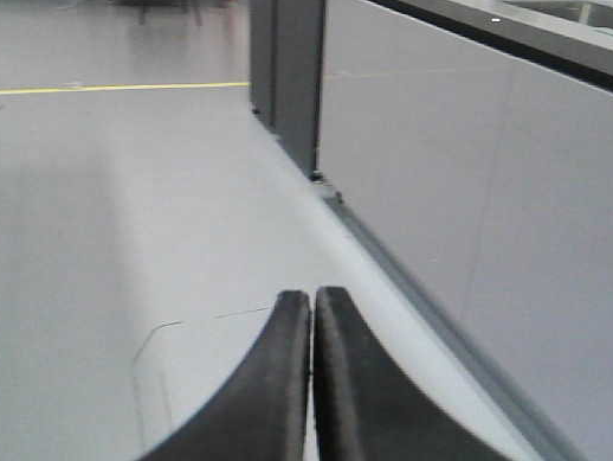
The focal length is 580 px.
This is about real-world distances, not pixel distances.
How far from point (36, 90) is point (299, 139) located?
1597 mm

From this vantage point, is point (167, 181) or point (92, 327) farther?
point (167, 181)

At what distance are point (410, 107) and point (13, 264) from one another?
1193mm

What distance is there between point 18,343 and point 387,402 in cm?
153.0

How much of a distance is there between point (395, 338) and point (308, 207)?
2.476 feet

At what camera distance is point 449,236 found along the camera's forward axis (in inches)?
53.72

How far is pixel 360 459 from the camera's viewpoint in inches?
2.67

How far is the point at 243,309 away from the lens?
1.574m

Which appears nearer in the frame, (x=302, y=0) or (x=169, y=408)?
(x=169, y=408)

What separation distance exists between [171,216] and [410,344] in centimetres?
95.5

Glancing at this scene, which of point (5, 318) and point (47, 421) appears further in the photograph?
point (5, 318)

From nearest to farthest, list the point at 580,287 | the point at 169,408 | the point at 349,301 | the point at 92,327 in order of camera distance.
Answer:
the point at 349,301
the point at 580,287
the point at 169,408
the point at 92,327

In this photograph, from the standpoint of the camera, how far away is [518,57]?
1.049 meters

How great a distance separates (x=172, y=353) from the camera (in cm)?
141.4

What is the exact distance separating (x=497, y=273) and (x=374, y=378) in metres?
1.197

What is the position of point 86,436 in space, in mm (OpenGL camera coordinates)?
(-433, -404, -1197)

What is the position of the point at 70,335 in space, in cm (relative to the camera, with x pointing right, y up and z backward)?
(-57.2, -25.4, -145.3)

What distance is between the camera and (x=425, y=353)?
1429 mm

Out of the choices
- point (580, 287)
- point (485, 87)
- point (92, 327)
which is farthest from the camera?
point (92, 327)

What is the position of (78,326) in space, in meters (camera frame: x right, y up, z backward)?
(-0.564, -0.236, -1.481)

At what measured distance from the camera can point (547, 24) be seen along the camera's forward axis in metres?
1.003

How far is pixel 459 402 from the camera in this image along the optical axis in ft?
4.299

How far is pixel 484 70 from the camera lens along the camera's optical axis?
1.135m
